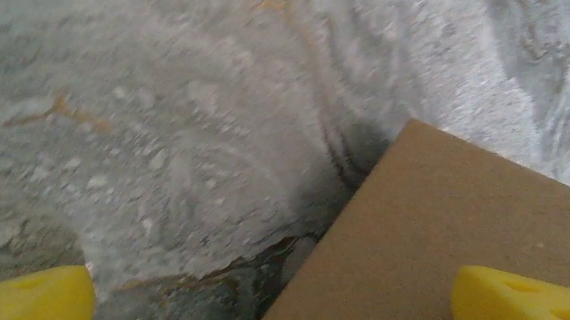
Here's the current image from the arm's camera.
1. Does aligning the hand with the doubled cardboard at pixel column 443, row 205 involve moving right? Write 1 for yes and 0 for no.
1
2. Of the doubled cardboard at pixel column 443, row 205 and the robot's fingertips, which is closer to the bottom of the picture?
the robot's fingertips
